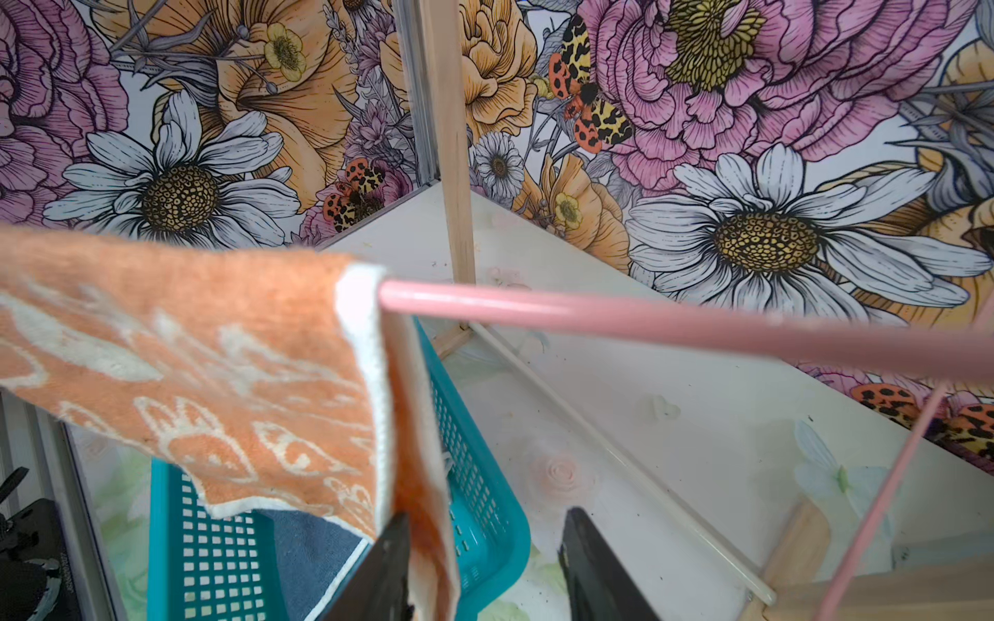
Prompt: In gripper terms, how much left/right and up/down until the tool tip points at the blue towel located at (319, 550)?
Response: Pointing the fingers straight at the blue towel calls for a shift of 152 mm to the left and 218 mm down.

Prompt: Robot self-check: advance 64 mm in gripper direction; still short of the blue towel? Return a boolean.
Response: true

